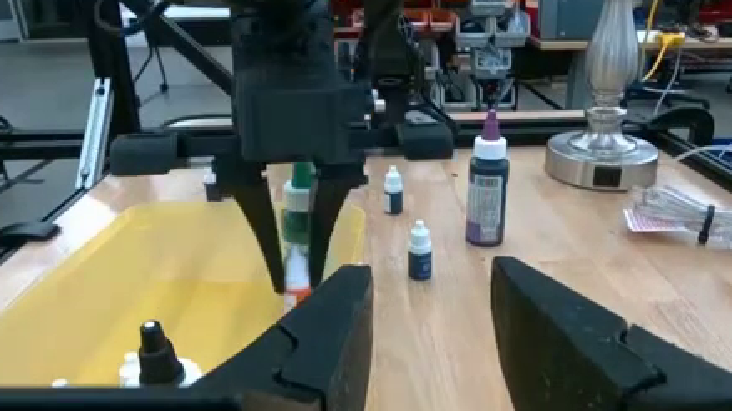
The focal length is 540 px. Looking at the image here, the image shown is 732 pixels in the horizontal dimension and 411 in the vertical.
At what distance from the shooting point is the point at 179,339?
1.222 ft

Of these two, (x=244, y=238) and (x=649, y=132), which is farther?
(x=649, y=132)

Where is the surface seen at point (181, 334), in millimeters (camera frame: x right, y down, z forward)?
(-127, 89, 378)

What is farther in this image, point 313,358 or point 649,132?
point 649,132

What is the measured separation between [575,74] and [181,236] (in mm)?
2257

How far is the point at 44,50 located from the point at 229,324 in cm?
572.8

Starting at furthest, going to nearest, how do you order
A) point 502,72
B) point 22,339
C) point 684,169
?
point 502,72 > point 684,169 > point 22,339

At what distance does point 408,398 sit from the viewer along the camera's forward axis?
0.319m

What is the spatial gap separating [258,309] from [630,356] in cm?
35.9

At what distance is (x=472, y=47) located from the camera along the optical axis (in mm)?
2160

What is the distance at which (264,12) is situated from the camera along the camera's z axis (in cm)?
26.3

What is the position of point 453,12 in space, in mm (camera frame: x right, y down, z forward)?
(360, -789, 2166)

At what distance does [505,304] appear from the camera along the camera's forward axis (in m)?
0.096

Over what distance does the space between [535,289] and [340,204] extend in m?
0.219

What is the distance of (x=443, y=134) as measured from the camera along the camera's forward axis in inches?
11.58

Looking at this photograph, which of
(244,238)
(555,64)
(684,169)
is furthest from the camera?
(555,64)

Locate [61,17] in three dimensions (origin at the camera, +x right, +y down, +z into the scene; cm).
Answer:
(-280.0, -172.9, 493.5)

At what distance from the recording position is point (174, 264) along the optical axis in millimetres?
442

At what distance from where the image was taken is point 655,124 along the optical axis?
0.707 meters

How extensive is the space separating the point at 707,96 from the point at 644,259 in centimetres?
388.7

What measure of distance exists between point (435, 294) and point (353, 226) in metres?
0.084

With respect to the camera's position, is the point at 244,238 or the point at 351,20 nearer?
the point at 244,238

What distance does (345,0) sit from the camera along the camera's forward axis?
2304mm
